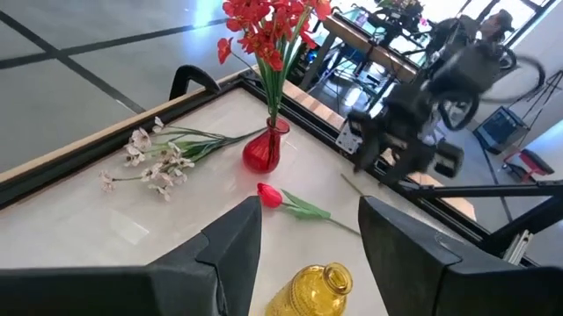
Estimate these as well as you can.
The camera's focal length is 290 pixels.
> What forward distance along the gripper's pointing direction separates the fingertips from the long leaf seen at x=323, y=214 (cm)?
about 36.9cm
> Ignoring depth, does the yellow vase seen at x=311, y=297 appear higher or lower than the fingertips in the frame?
lower
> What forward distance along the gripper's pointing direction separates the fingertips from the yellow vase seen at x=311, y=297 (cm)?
about 13.4cm
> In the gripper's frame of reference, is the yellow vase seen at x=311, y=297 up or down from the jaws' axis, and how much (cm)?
down by 18.1cm
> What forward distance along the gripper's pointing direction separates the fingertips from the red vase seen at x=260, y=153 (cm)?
about 38.6cm
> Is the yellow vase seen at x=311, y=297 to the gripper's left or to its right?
right
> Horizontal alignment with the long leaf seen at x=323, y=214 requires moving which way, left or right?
right
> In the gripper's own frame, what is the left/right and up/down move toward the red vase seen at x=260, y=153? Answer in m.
left by 0.053m, down by 0.105m
